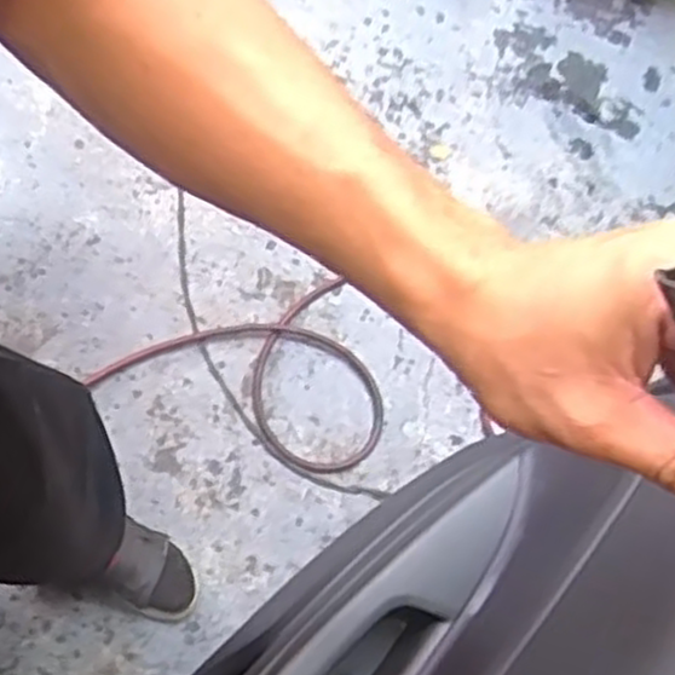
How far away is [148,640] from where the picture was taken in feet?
3.869

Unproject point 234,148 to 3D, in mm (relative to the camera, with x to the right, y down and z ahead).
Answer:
(-40, -68, 332)

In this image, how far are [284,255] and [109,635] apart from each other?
596 millimetres

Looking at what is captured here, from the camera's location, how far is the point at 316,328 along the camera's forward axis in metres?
1.354

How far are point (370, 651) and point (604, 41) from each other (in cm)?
125.1

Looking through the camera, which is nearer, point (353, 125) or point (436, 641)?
point (353, 125)

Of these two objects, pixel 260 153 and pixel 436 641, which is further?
pixel 436 641

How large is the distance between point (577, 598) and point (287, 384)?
0.886 meters

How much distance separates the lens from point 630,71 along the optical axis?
1605mm

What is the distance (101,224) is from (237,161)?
1.054 m

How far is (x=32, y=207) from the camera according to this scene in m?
1.315

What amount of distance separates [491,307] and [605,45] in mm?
1410

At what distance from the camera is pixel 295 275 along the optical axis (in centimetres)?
134.0

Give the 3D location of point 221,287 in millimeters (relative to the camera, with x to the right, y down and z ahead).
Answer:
(-181, -72, 1350)

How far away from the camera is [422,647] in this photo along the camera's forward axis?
0.595m

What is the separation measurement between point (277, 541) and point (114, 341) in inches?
14.87

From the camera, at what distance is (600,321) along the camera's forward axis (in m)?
0.289

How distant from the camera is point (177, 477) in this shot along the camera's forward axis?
126.5 centimetres

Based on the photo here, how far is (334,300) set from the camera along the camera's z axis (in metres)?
1.363

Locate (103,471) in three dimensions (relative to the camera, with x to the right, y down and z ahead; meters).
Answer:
(-0.207, 0.118, 0.758)
